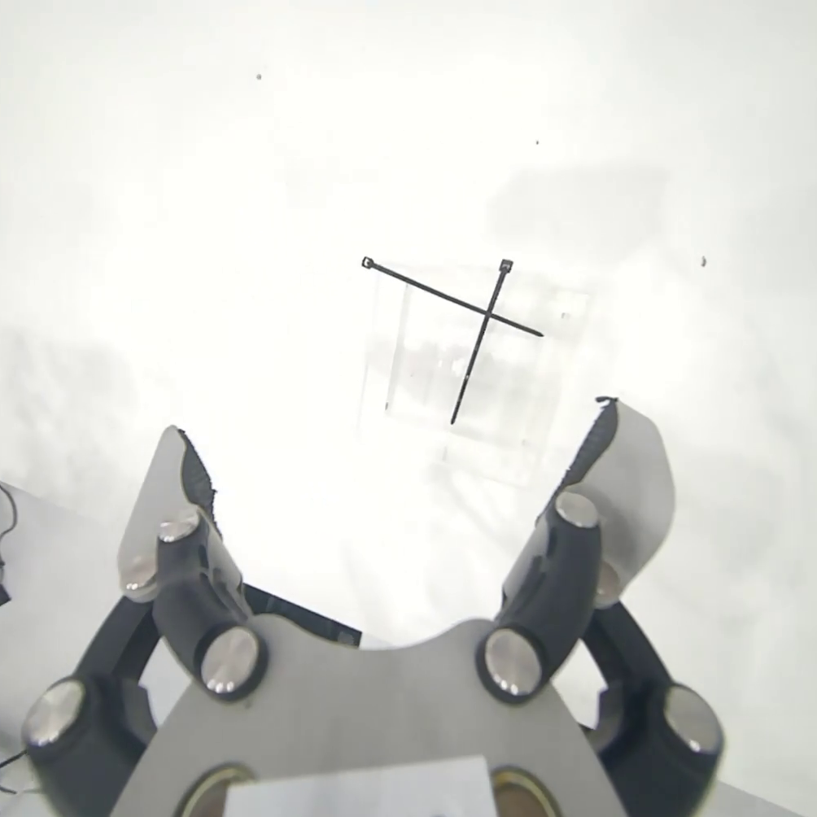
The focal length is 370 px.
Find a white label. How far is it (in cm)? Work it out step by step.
Pixel: (367, 814)
Edges: (224, 807), (495, 807)
Span in pixels = 495 - 224 = 271 px
Real span ≈ 3.3 cm
Depth = focal length * real span / span in pixels = 370 * 3.3 / 271 = 4.5 cm
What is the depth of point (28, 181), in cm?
27.2
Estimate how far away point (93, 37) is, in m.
0.22
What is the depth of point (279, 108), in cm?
20.1
